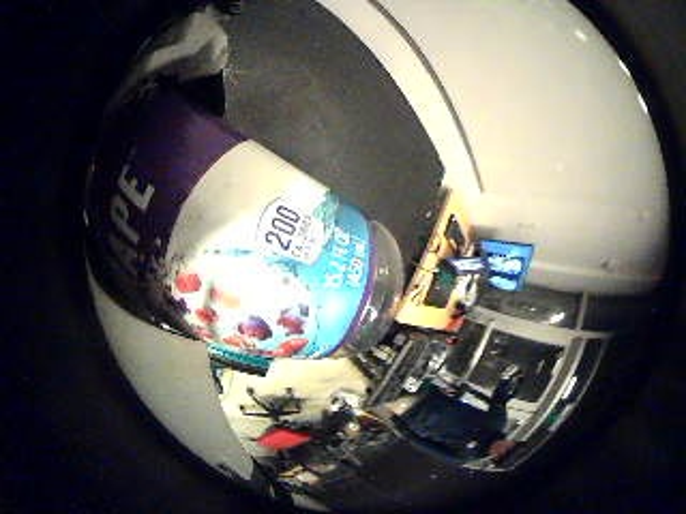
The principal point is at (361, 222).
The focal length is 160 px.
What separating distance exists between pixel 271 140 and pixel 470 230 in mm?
1205

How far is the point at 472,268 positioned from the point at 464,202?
39.5 cm

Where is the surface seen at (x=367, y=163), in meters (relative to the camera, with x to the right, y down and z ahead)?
(-0.010, -0.167, 0.473)

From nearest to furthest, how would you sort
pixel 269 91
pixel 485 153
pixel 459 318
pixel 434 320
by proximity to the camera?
pixel 269 91 → pixel 485 153 → pixel 434 320 → pixel 459 318

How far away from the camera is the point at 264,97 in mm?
277

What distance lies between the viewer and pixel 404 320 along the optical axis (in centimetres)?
64.2

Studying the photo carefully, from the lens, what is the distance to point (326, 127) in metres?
0.385

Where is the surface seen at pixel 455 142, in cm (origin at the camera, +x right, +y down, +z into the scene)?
(38.6, -35.8, 66.4)

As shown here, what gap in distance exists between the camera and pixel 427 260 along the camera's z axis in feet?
2.326

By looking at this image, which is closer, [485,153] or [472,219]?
[485,153]

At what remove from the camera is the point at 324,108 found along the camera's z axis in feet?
1.235

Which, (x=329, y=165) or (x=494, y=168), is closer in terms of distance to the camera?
(x=329, y=165)

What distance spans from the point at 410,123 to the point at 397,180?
0.278m

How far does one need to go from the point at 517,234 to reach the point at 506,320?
1.131 metres

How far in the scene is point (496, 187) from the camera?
71.1 cm

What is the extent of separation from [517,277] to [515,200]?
0.692 metres

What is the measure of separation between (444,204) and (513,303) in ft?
7.054

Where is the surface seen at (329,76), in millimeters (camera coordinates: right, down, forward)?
(-123, -422, 373)

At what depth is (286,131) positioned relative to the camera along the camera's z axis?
322mm

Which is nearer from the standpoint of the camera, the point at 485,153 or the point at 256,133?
the point at 256,133

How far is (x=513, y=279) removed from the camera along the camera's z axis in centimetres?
96.7

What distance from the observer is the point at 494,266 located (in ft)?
3.303

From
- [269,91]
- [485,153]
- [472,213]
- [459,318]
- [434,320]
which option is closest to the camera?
[269,91]
